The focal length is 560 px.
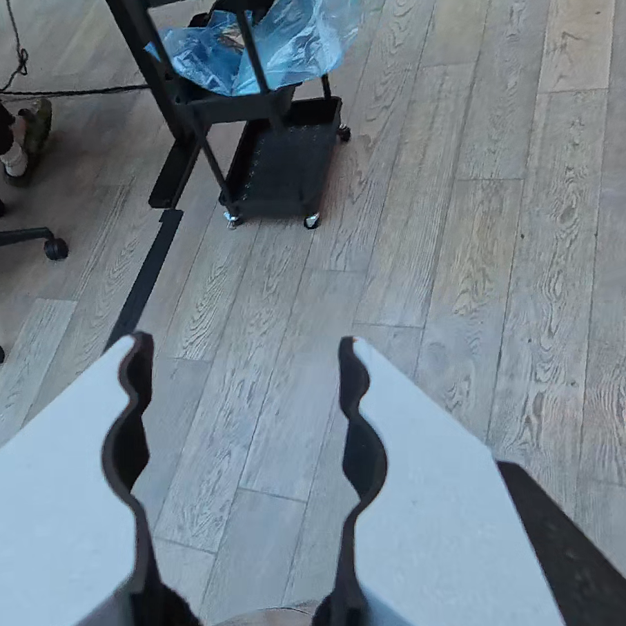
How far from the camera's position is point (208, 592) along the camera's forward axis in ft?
3.515

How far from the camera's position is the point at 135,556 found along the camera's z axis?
0.069 meters

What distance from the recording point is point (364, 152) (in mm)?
1711

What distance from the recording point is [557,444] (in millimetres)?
1126

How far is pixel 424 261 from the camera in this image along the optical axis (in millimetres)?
1450

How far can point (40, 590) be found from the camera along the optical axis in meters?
0.063

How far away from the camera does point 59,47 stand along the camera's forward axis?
2.471 metres
